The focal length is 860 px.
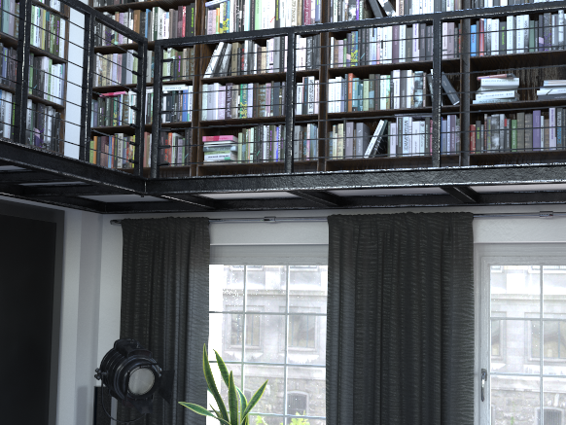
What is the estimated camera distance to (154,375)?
522 centimetres

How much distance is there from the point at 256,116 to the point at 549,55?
1875 mm

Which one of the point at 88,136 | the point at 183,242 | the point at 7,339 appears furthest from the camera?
the point at 183,242

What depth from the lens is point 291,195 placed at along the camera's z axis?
5620mm

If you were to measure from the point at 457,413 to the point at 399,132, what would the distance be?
5.69ft

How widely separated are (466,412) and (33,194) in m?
2.95

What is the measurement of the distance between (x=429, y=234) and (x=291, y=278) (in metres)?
1.08

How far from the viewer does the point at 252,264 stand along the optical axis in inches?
235

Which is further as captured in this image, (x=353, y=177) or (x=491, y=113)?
(x=491, y=113)

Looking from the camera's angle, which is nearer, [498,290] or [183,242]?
[498,290]

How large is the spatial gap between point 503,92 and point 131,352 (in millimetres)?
2688

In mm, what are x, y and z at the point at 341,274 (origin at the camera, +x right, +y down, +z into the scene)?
(375, 396, 5453)

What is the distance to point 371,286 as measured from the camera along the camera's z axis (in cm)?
540

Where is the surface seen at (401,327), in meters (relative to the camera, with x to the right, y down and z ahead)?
(0.73, 0.71, 5.30)

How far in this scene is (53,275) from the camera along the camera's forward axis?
5.98m

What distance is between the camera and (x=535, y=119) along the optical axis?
195 inches

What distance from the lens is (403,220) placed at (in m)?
5.35

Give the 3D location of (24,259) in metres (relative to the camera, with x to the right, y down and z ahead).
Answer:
(-1.68, 0.31, 5.71)

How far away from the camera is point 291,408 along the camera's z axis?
227 inches

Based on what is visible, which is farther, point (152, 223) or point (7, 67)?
point (152, 223)

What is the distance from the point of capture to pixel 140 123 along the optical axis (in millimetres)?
5096

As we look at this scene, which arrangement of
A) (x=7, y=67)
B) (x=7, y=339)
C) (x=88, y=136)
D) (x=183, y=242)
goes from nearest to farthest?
1. (x=88, y=136)
2. (x=7, y=67)
3. (x=7, y=339)
4. (x=183, y=242)

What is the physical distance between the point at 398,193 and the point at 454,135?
1.68ft
